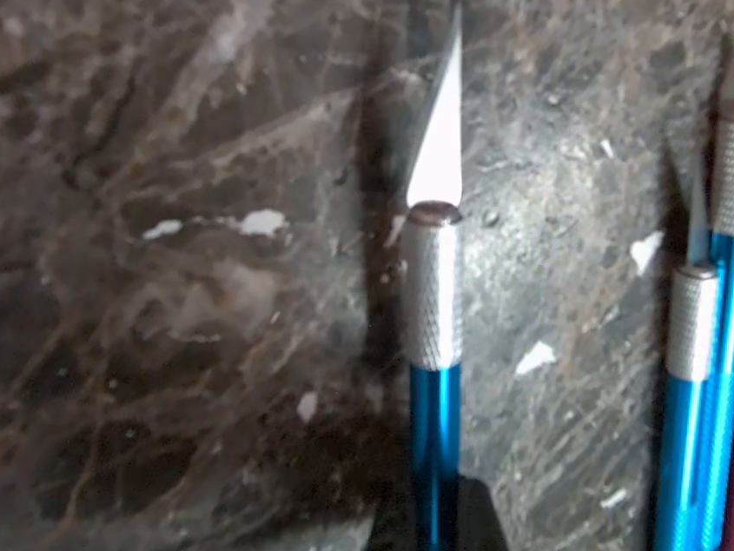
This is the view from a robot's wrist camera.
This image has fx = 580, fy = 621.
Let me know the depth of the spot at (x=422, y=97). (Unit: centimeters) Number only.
8.6
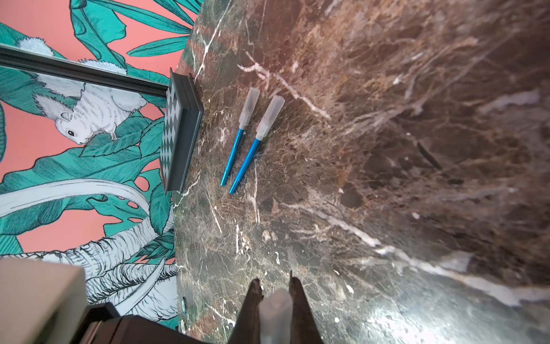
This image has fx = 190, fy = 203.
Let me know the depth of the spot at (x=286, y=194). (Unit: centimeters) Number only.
18.7
